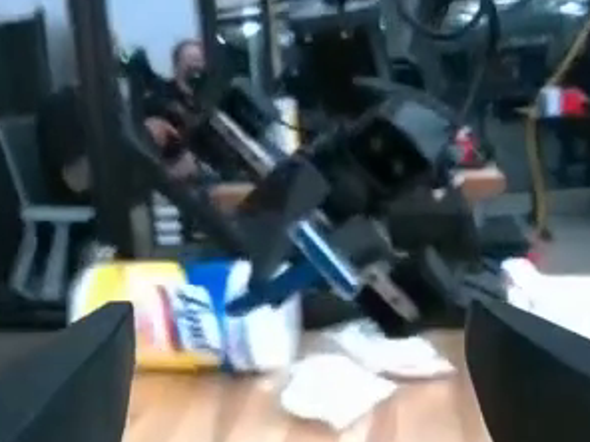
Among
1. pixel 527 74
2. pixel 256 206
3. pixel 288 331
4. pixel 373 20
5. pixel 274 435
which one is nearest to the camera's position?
pixel 256 206

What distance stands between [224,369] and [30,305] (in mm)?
328

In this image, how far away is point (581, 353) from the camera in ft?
0.281

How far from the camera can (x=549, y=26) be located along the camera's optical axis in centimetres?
392.6

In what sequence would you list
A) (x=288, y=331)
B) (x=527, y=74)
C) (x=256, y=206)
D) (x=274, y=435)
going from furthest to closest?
(x=527, y=74)
(x=288, y=331)
(x=274, y=435)
(x=256, y=206)

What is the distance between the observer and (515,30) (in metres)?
3.942

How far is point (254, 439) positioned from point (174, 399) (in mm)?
108

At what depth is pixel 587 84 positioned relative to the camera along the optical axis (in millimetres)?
3974

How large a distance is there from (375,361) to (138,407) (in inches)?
8.52

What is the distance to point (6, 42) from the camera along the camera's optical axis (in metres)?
2.918

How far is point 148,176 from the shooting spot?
2.377ft

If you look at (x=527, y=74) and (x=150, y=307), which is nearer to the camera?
(x=150, y=307)

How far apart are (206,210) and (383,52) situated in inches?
14.15

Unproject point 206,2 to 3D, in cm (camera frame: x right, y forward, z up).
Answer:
(-43.8, 315.8, 106.7)

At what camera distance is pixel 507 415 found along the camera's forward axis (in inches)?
3.78

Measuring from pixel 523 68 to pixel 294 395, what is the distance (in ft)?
12.564

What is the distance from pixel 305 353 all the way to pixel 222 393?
0.355ft

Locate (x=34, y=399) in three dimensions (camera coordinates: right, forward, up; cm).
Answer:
(-2.8, 6.9, -1.9)

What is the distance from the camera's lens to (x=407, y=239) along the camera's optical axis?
0.710 m

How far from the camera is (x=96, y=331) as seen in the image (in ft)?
0.295

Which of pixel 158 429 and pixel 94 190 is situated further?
pixel 94 190

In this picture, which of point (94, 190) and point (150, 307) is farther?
point (94, 190)

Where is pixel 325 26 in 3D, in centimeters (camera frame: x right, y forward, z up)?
(1.9, 40.7, 12.1)
